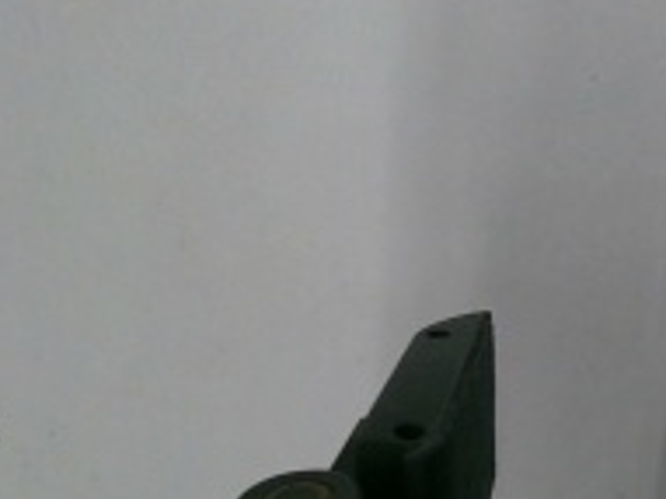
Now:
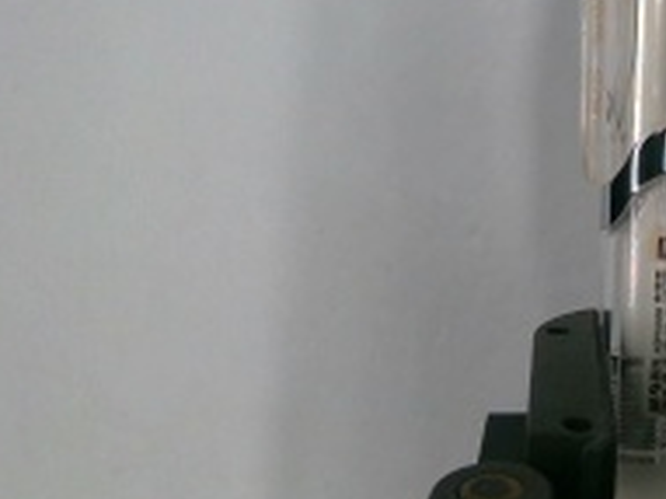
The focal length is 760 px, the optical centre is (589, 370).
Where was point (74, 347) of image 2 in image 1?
[326, 228]
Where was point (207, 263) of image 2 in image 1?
[466, 125]
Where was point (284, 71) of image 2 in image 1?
out of view
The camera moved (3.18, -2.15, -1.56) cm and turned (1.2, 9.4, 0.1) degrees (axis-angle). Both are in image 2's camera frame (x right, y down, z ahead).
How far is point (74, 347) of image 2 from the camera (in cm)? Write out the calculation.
Match in image 1: (326, 228)
Lens distortion: small
Corrected for the turn = (326, 228) rotated by (-1.2, -9.4, -0.1) degrees = (178, 235)
Parallax in y = 235 - 347 = -112 px
Pixels from centre = 235 - 370 = -135 px
Depth = (focal length * move down - pixels from centre * move ahead) / parallax = (760 * (-2.15) - (-135) * (-1.56)) / (-112) = (-1634 - 210.6) / (-112) = -1844.6 / (-112) = 16.5 cm
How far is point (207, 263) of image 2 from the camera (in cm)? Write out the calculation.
Match in image 1: (466, 125)
Lens distortion: small
Corrected for the turn = (466, 125) rotated by (-1.2, -9.4, -0.1) degrees = (334, 133)
Parallax in y = 133 - 263 = -130 px
Pixels from centre = 133 - 370 = -237 px
Depth = (focal length * move down - pixels from centre * move ahead) / parallax = (760 * (-2.15) - (-237) * (-1.56)) / (-130) = (-1634 - 369.72) / (-130) = -2003.72 / (-130) = 15.4 cm
